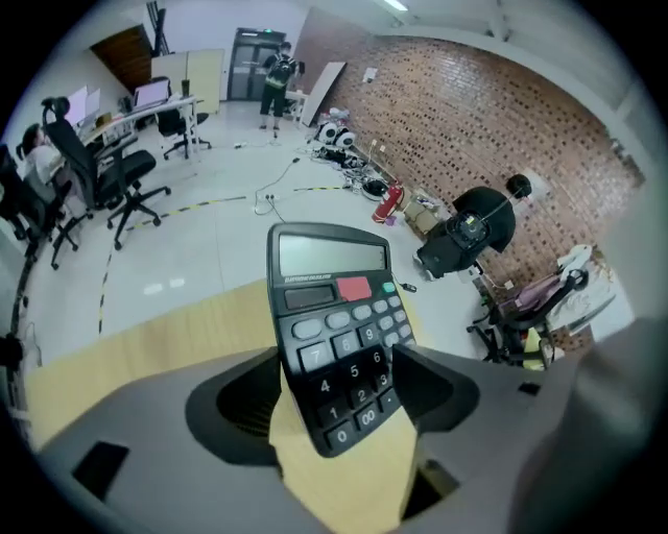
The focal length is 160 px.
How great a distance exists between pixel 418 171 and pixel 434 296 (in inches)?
67.94

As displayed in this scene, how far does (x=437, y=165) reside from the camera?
1.605 metres

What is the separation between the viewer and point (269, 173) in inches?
56.48

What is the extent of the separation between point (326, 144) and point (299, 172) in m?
1.452

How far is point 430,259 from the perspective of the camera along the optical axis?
110.9 centimetres

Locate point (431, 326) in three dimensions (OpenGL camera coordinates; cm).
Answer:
(73.3, -45.4, -107.3)

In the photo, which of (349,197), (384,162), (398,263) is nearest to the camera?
(398,263)

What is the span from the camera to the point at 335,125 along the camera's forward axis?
87.17 inches

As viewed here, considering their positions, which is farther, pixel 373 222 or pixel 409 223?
pixel 409 223

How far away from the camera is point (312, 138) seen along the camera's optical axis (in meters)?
2.437

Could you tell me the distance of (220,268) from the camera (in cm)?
80.9

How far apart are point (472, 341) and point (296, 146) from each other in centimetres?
328.7

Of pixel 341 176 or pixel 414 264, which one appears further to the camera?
pixel 341 176

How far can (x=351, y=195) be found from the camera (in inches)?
65.36

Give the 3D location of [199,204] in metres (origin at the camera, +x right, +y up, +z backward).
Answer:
(-1.085, 0.505, -0.973)

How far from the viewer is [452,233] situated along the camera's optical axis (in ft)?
2.900

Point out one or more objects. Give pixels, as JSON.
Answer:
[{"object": "light wooden table", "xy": [157, 335]}, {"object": "black calculator", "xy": [339, 335]}]

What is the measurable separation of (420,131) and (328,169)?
4.540 feet
